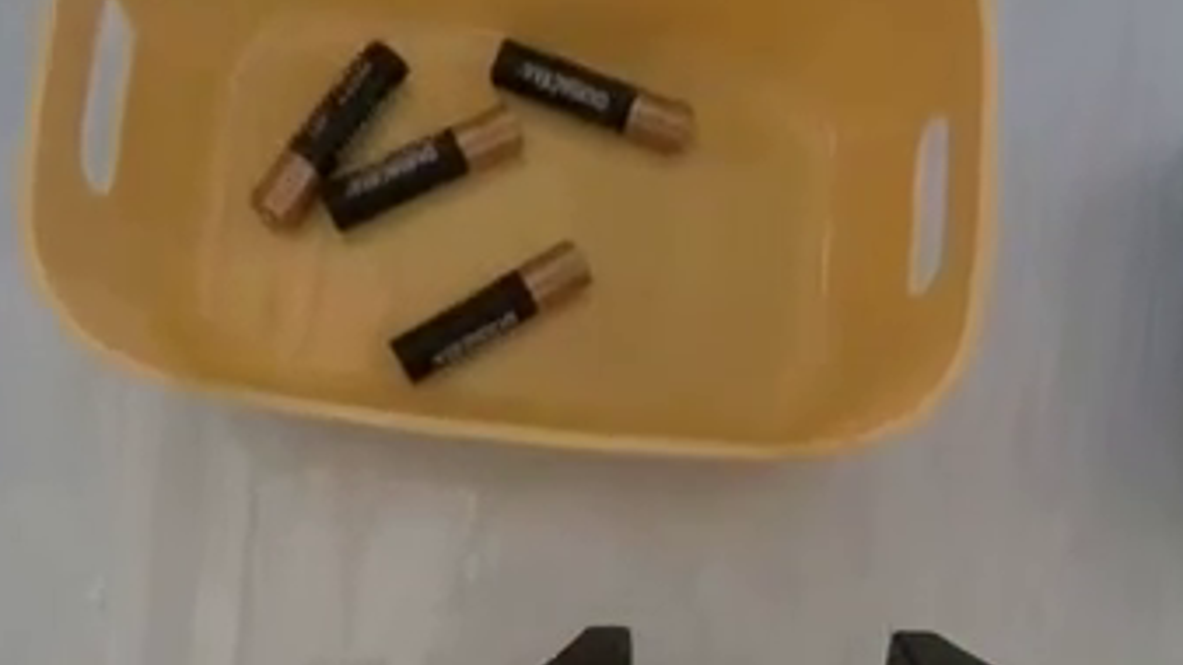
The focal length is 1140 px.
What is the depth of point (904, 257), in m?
0.22
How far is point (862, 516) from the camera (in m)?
0.24
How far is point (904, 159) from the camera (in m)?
0.22
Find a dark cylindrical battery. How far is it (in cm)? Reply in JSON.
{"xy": [547, 278], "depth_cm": 22.9}
